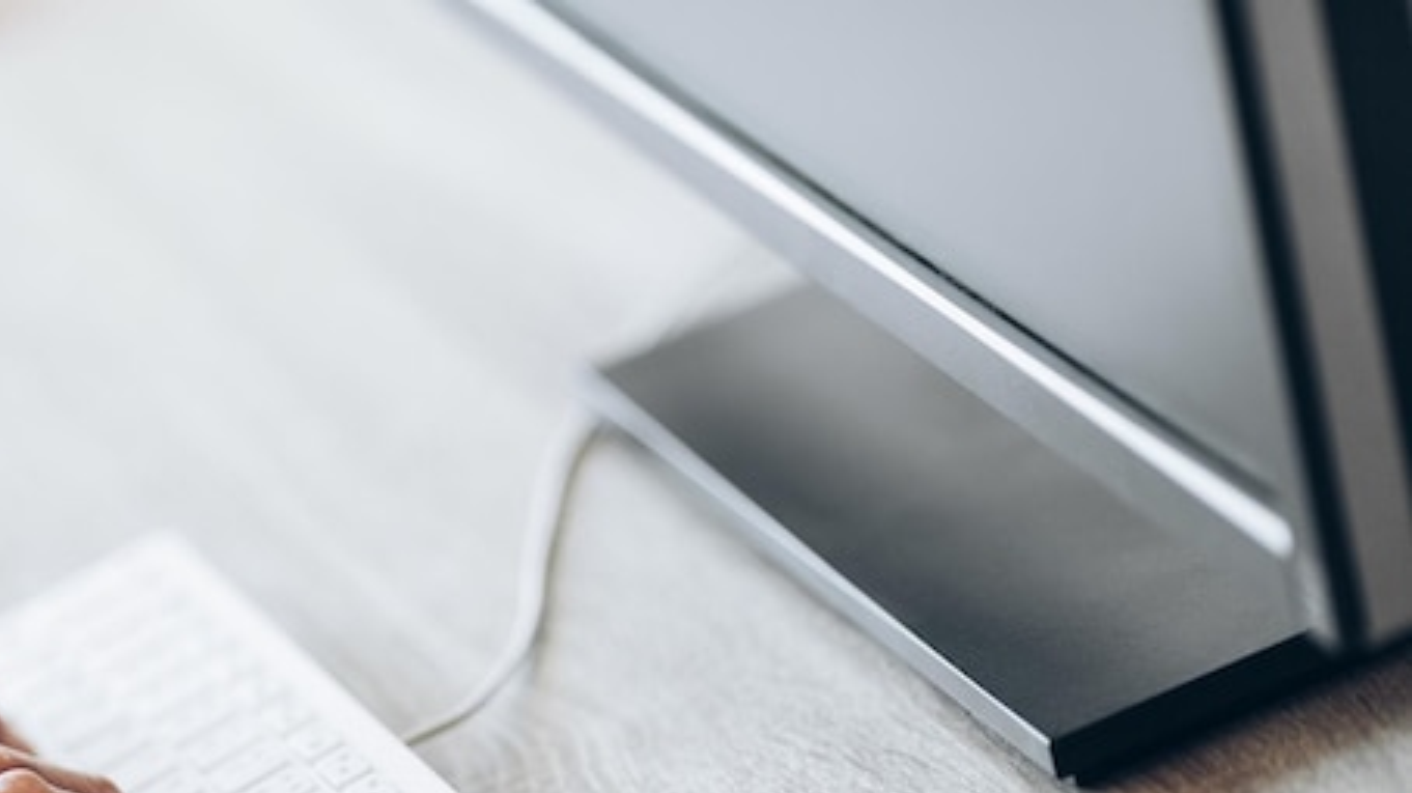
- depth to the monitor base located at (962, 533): 1.12m
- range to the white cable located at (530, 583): 1.19m
